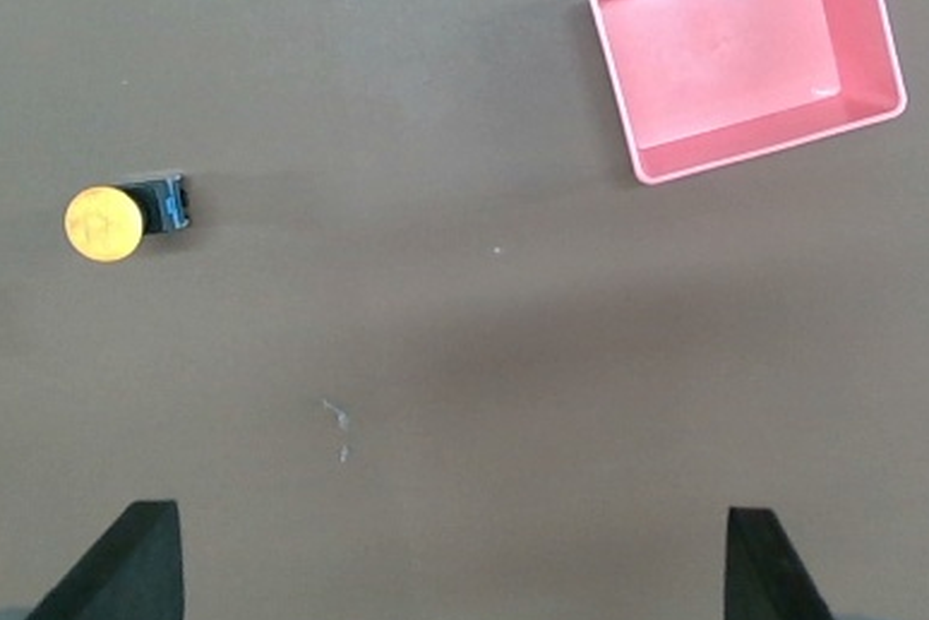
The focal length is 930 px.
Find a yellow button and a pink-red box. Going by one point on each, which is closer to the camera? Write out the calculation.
Yellow button: pixel (111, 222), depth ≈ 46.8 cm
Pink-red box: pixel (747, 49), depth ≈ 53.6 cm
Compare the depths: 46.8 < 53.6
Closer to the camera: yellow button
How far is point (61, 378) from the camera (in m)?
0.561
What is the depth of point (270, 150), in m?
0.544
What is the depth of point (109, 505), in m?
0.572
